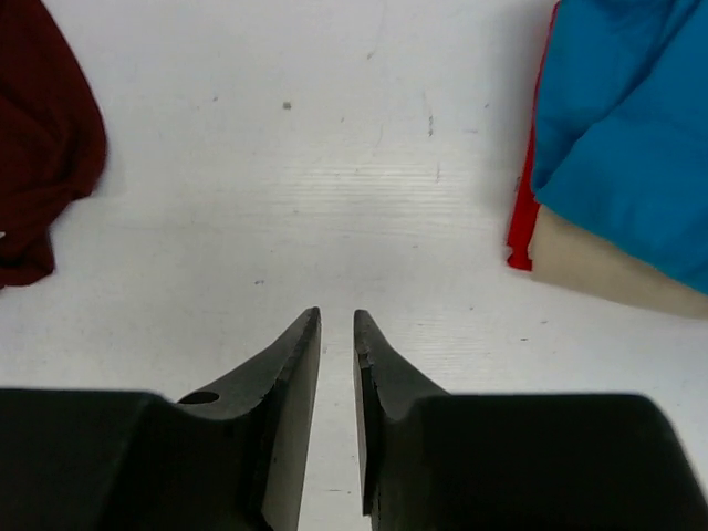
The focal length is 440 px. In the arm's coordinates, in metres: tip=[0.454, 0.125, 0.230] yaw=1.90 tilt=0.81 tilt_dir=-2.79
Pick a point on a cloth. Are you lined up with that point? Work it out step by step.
Cloth: pixel (621, 165)
Where the gripper would land if it went straight down: (353, 272)
Gap right in the picture ≈ 0.150 m
Gap up in the picture ≈ 0.069 m
Picture right, in the arm's axes = (cos(yaw), sin(yaw)) = (cos(1.90), sin(1.90)) = (-0.323, 0.946)
Picture up, in the arm's axes = (-sin(yaw), cos(yaw)) = (-0.946, -0.323)
Move = gap right × picture right + gap up × picture up = 0.150 × (-0.323, 0.946) + 0.069 × (-0.946, -0.323) = (-0.114, 0.120) m
Goal = tip + move = (0.454, 0.125) + (-0.114, 0.120) = (0.340, 0.245) m
Distance to move = √((-0.114)² + 0.120²) = 0.166 m
Lined up (within 0.02 m)? 0.166 ≥ 0.02, so no
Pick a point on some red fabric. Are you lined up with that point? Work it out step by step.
Red fabric: pixel (52, 135)
Where the gripper would land if it went straight down: (353, 272)
Gap right in the picture ≈ -0.233 m
Gap up in the picture ≈ 0.106 m
Picture right, in the arm's axes = (cos(yaw), sin(yaw)) = (cos(1.90), sin(1.90)) = (-0.323, 0.946)
Picture up, in the arm's axes = (-sin(yaw), cos(yaw)) = (-0.946, -0.323)
Move = gap right × picture right + gap up × picture up = -0.233 × (-0.323, 0.946) + 0.106 × (-0.946, -0.323) = (-0.025, -0.255) m
Goal = tip + move = (0.454, 0.125) + (-0.025, -0.255) = (0.429, -0.130) m
Distance to move = √((-0.025)² + (-0.255)²) = 0.256 m
Lined up (within 0.02 m)? 0.256 ≥ 0.02, so no
